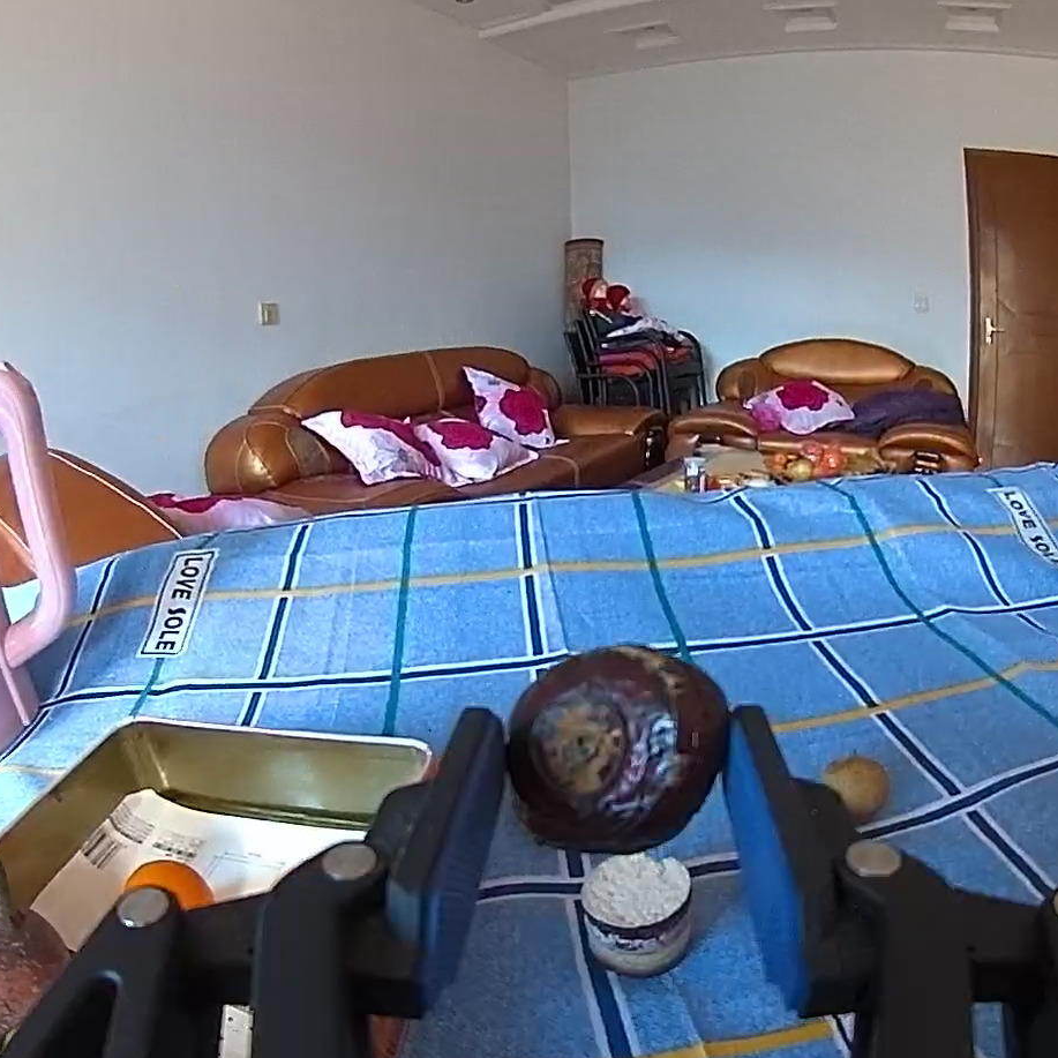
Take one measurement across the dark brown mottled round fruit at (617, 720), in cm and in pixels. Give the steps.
Physical size ≈ 3.6 cm
Opposite edges: (617, 645), (617, 854)
Size in pixels = 854 − 645 = 209 px
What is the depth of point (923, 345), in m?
3.795
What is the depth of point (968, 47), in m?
3.072
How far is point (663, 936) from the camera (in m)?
0.180
